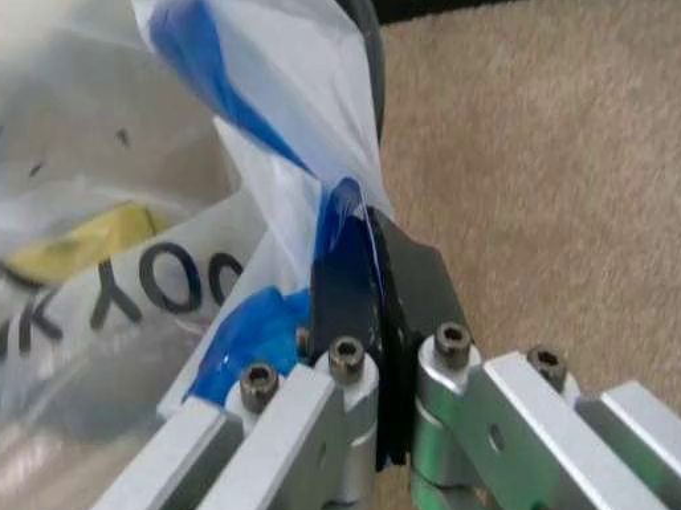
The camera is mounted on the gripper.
1. Check whether point (594, 294) lies at a greater depth than point (539, 406).
yes
2. Find out if point (520, 209) is farther than 81 centimeters from the camera
no
3. Along the viewing direction, how far away is point (403, 383)? [centimeters] Number only.
9.8
4. From the camera, how far is point (257, 464)? [centimeters] Number only.
6.5
